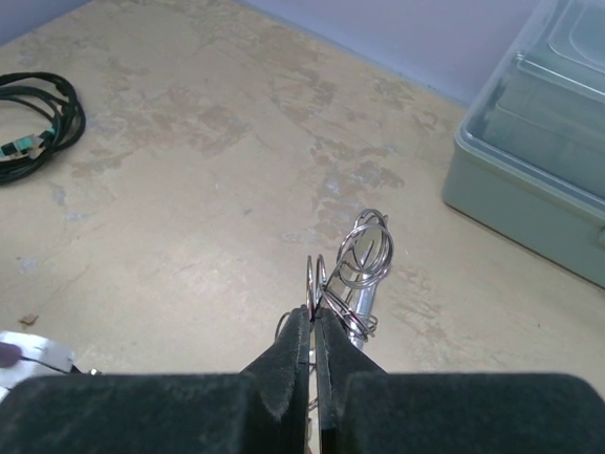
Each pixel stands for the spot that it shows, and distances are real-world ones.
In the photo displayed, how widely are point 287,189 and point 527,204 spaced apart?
0.266 metres

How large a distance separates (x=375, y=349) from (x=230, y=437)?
1.407 feet

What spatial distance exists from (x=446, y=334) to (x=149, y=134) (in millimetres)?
430

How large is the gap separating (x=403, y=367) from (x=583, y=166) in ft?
0.827

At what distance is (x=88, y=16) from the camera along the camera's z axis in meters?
0.726

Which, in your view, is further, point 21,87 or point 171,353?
point 21,87

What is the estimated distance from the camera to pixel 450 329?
0.456 m

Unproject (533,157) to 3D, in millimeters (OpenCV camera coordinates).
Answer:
(225, -67, 433)

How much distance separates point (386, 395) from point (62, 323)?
48.0cm

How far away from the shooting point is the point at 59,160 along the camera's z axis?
556mm

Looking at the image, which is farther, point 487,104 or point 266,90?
point 266,90

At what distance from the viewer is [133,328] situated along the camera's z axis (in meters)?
0.443

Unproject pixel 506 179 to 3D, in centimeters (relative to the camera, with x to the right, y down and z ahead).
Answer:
(20.8, -4.8, 45.4)

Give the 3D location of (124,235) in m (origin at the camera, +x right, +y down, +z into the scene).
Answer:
(-0.193, 0.009, 0.501)

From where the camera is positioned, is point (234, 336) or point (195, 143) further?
point (195, 143)

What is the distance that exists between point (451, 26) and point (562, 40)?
0.837 feet

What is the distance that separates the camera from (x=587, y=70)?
36.8cm

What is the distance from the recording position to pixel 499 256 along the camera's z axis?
0.509 metres

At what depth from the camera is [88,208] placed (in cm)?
51.9

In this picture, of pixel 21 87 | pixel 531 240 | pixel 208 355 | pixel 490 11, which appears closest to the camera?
pixel 208 355

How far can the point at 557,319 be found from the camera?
0.469 metres

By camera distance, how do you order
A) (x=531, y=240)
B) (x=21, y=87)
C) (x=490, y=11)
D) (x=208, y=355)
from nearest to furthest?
(x=208, y=355) < (x=531, y=240) < (x=490, y=11) < (x=21, y=87)

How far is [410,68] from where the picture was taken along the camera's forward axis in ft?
2.247
